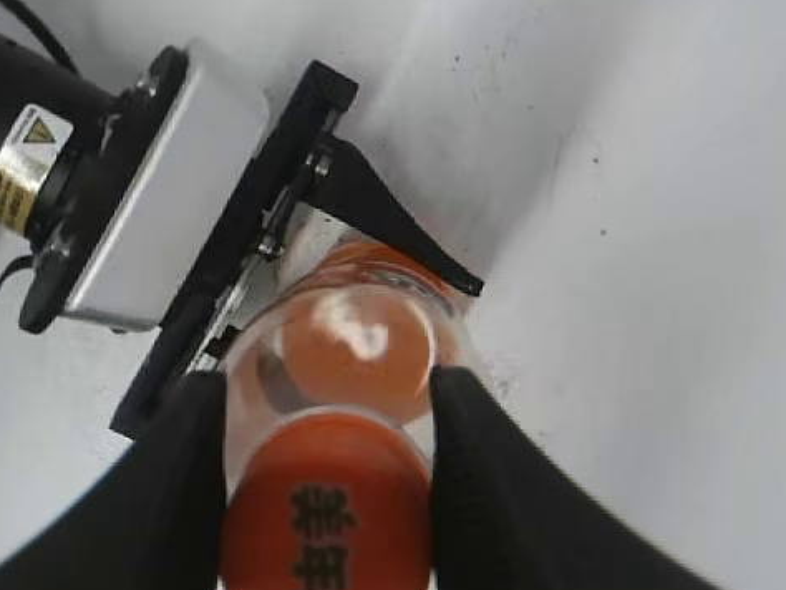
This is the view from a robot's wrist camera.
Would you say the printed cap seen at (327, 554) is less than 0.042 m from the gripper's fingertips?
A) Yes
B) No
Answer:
A) Yes
